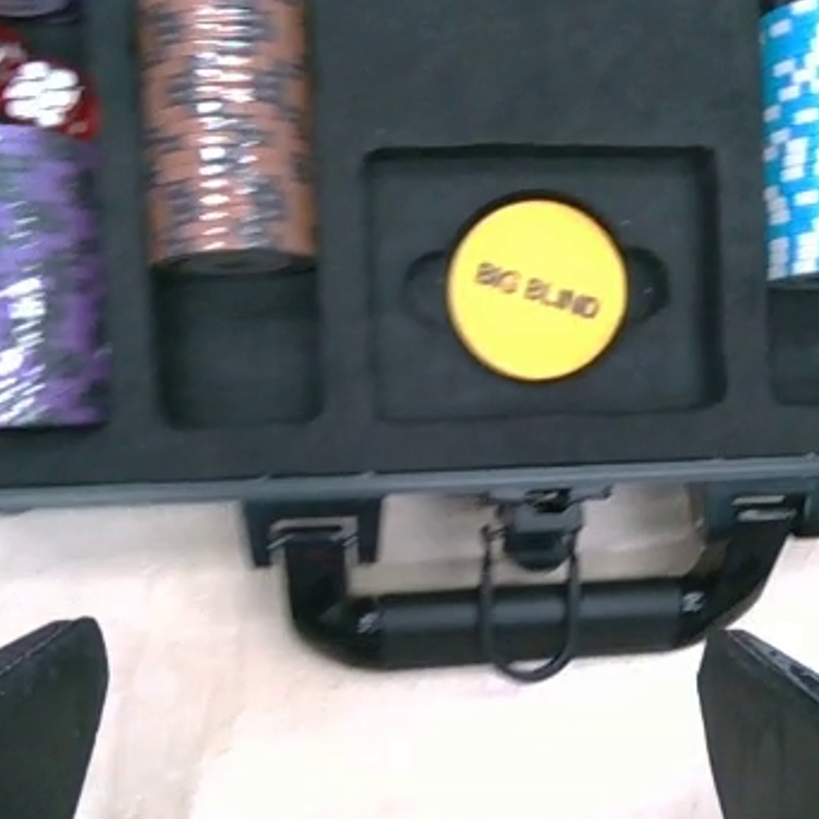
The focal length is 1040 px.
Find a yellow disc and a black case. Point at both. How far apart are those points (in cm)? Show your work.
Yellow disc: at (540, 276), depth ≈ 28.1 cm
Black case: at (568, 85), depth ≈ 26.1 cm
Gap in the image plane ≈ 4.5 cm
Depth gap = 28.1 − 26.1 = 2.0 cm
Distance = √(gap in the image plane² + depth gap²) = √(4.5² + 2.0²) = 4.9 cm
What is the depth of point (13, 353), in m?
0.234
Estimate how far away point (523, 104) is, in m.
0.260
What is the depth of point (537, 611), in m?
0.298
